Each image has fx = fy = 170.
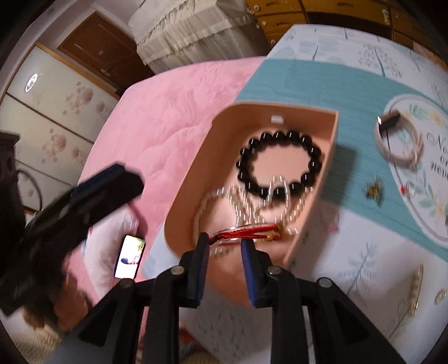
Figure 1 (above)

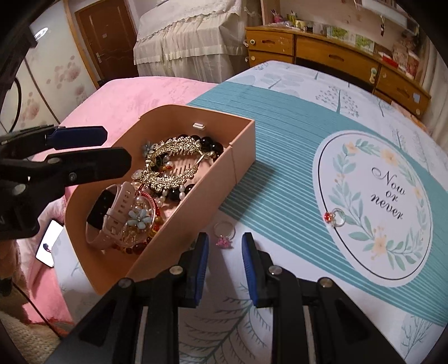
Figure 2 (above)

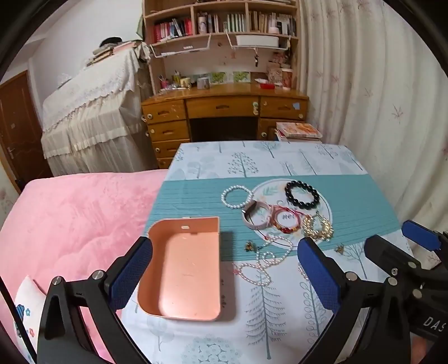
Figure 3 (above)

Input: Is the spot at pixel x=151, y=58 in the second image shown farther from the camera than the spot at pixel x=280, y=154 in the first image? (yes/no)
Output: Yes
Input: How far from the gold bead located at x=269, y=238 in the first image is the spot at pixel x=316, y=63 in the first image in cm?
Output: Roughly 28.0 cm
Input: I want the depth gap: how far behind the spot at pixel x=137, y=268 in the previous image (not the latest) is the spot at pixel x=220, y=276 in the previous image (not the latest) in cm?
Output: Roughly 3.1 cm
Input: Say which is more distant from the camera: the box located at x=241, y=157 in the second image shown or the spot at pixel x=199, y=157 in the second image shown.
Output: The spot at pixel x=199, y=157 in the second image shown
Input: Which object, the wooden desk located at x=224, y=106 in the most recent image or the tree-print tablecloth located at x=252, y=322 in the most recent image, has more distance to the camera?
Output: The wooden desk
